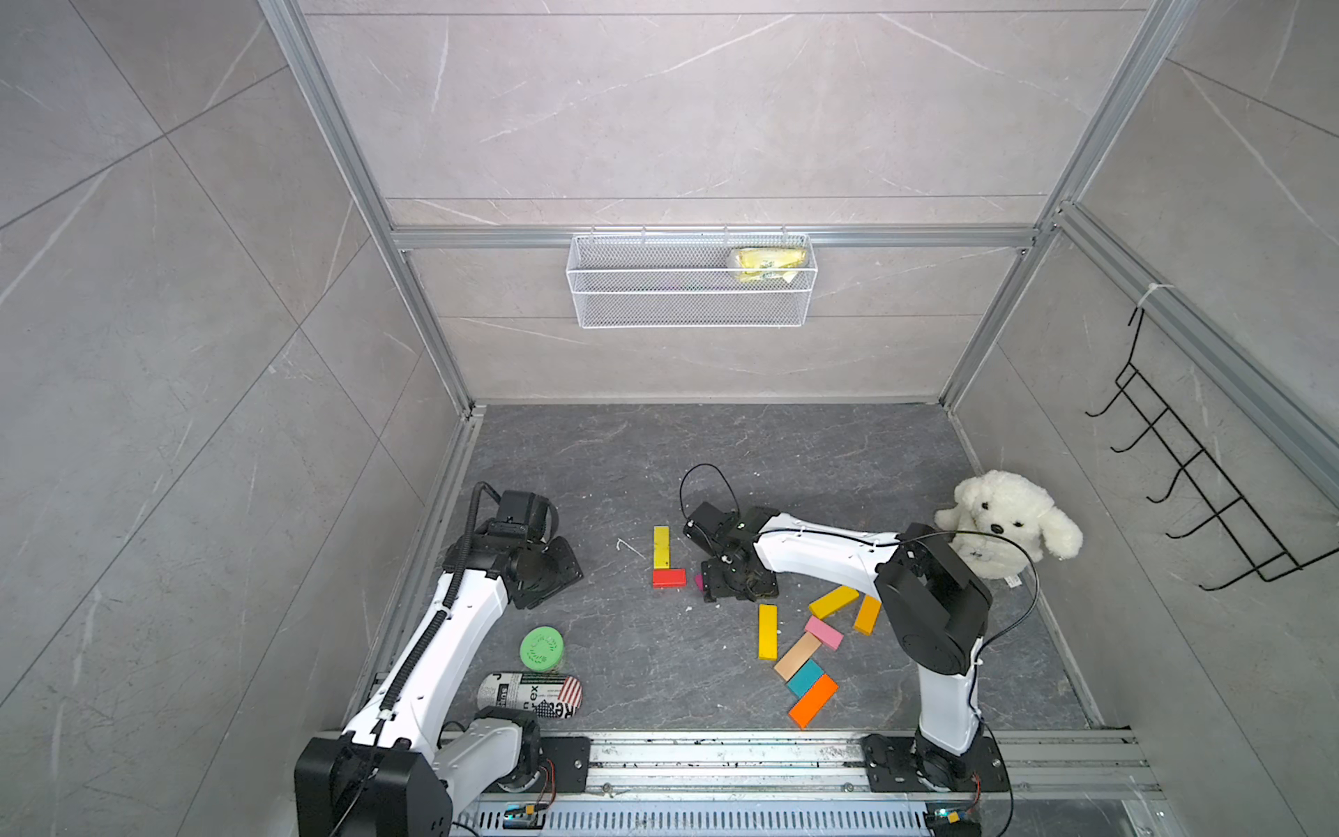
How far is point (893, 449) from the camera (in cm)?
115.0
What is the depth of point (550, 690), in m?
0.79
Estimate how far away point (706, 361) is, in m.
1.18
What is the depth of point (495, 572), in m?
0.54
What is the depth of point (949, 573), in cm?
51.5
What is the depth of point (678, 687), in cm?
82.5
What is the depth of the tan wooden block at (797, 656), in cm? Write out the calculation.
Real size ≈ 9.1 cm
Edges: (779, 676), (815, 636)
Size in pixels = √((815 - 779)² + (676 - 636)²) = 54 px
Focal length ≈ 510 px
Distance = focal length · real size / size in pixels = 510 · 9.1 / 54 = 85.9 cm
